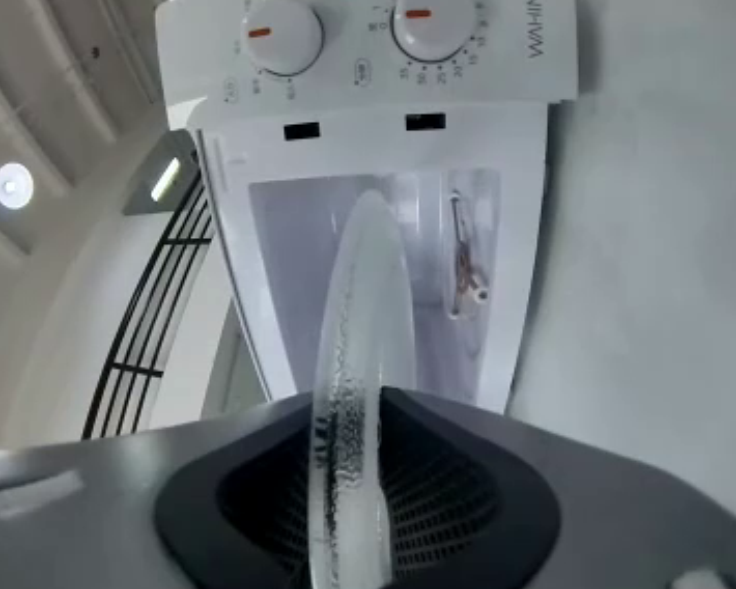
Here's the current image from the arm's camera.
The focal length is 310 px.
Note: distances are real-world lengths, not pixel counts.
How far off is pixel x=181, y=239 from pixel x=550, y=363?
12.3ft
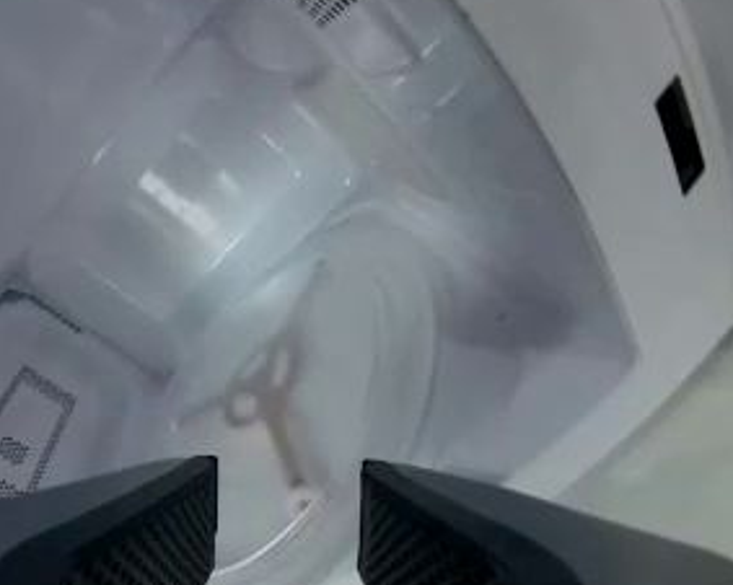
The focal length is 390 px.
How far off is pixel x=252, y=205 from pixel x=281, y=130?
0.2ft
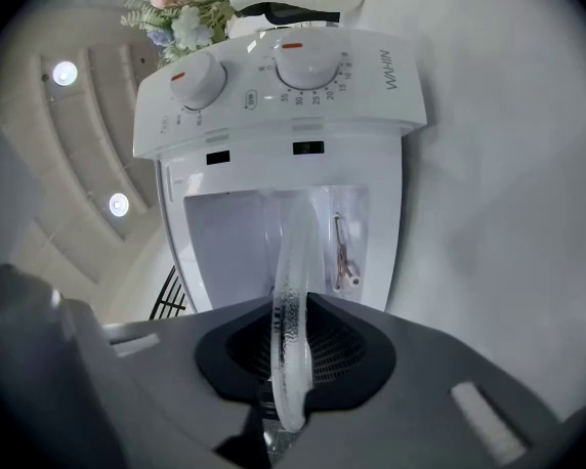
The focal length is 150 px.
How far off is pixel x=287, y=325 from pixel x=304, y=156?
0.4ft
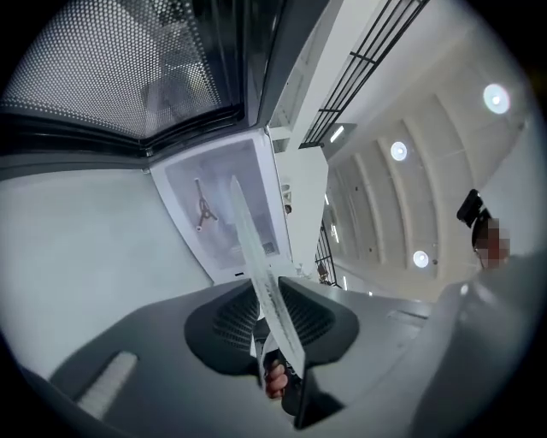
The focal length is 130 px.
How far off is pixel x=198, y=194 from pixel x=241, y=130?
0.5ft
